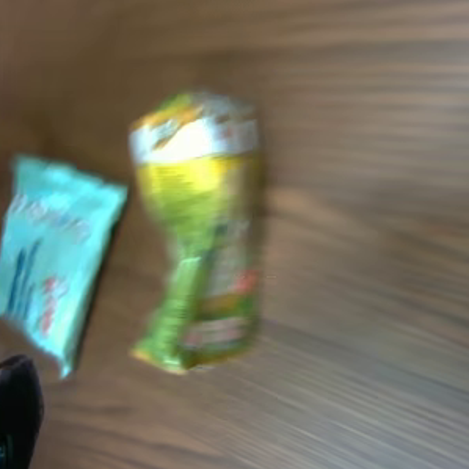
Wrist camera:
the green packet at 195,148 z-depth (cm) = 23.2
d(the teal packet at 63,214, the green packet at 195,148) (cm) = 12.8
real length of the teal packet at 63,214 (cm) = 11.0
